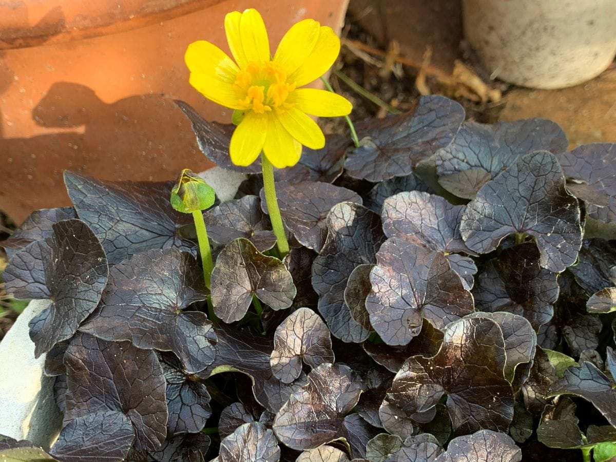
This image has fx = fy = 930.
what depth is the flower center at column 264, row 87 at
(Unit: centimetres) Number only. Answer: 19.3
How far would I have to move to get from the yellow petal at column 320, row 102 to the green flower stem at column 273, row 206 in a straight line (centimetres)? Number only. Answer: 2.8
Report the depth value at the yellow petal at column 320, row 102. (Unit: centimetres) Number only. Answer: 19.2
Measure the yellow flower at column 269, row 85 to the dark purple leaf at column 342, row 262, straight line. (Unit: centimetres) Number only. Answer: 5.0
